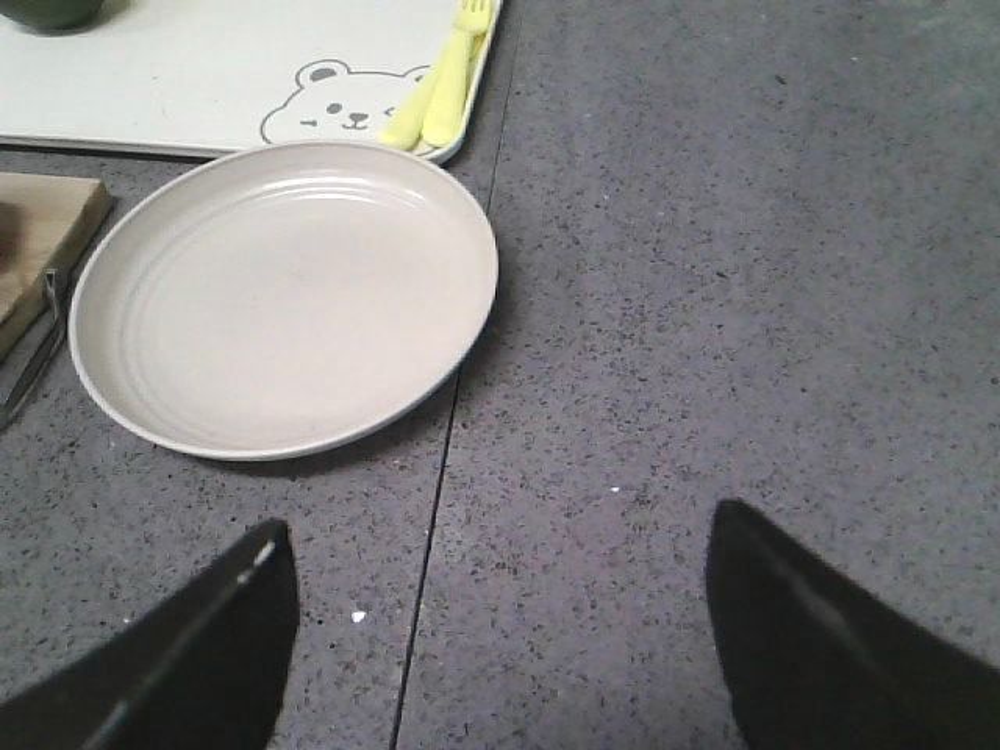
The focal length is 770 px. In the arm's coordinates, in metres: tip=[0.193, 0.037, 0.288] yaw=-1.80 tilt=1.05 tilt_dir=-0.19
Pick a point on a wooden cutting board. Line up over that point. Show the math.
Wooden cutting board: at (50, 214)
Going straight down, the gripper lands: below the image
Error right in the image ≈ -0.251 m
Error up in the image ≈ 0.274 m
Image right, in the arm's axes = (cos(yaw), sin(yaw)) = (cos(-1.80), sin(-1.80)) = (-0.227, -0.974)
Image up, in the arm's axes = (-sin(yaw), cos(yaw)) = (0.974, -0.227)
Move = error right × image right + error up × image up = -0.251 × (-0.227, -0.974) + 0.274 × (0.974, -0.227) = (0.324, 0.182) m
Goal = tip + move = (0.193, 0.037) + (0.324, 0.182) = (0.517, 0.219) m
Length of the move = √(0.324² + 0.182²) = 0.372 m
Lined up before moving (within 0.02 m)? 0.372 ≥ 0.02, so no
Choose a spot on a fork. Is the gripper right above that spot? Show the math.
Fork: at (442, 124)
Going straight down, the gripper lands: below the image
Error right in the image ≈ -0.046 m
Error up in the image ≈ 0.345 m
Image right, in the arm's axes = (cos(yaw), sin(yaw)) = (cos(-1.80), sin(-1.80)) = (-0.227, -0.974)
Image up, in the arm's axes = (-sin(yaw), cos(yaw)) = (0.974, -0.227)
Move = error right × image right + error up × image up = -0.046 × (-0.227, -0.974) + 0.345 × (0.974, -0.227) = (0.346, -0.034) m
Goal = tip + move = (0.193, 0.037) + (0.346, -0.034) = (0.539, 0.003) m
Length of the move = √(0.346² + (-0.034)²) = 0.348 m
Lined up (within 0.02 m)? 0.348 ≥ 0.02, so no
